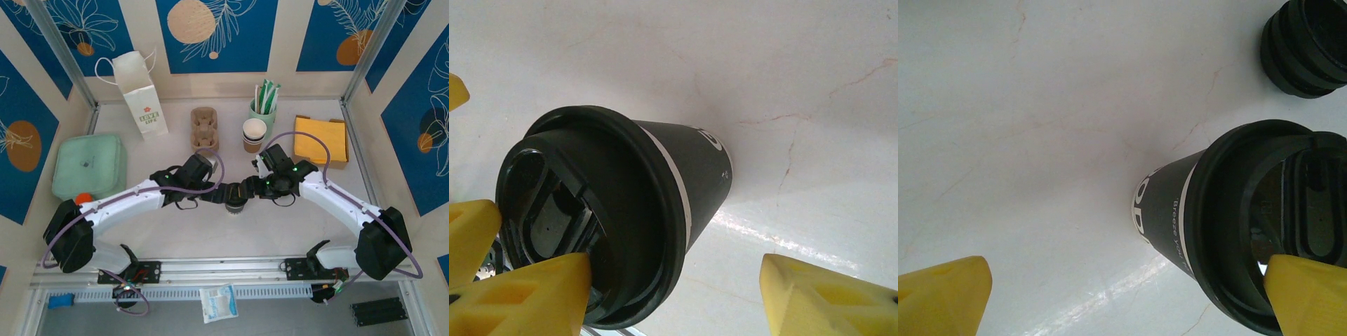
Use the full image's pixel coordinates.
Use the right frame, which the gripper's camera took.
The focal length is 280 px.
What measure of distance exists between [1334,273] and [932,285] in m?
0.11

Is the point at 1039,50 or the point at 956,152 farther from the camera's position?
the point at 1039,50

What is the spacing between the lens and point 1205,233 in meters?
0.10

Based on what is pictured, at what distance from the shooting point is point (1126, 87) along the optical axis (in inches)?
8.57

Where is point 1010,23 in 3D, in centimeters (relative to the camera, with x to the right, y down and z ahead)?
(-8.0, -10.2, 19.5)

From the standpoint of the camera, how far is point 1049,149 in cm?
19.7

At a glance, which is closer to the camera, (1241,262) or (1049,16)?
(1241,262)

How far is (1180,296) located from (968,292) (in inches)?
7.01

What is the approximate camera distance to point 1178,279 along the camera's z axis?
0.22m

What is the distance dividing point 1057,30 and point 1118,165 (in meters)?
0.11

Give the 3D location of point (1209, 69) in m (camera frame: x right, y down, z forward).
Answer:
(0.077, -0.087, 0.243)

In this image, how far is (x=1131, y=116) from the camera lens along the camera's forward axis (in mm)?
217

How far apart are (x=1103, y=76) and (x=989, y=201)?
0.12m

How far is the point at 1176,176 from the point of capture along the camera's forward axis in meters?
0.14

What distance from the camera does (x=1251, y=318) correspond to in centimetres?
10.0

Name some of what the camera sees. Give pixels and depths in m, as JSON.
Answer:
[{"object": "coffee", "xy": [1234, 224], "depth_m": 0.095}]

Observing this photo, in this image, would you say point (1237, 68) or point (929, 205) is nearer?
point (929, 205)

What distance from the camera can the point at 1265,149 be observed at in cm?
10.3
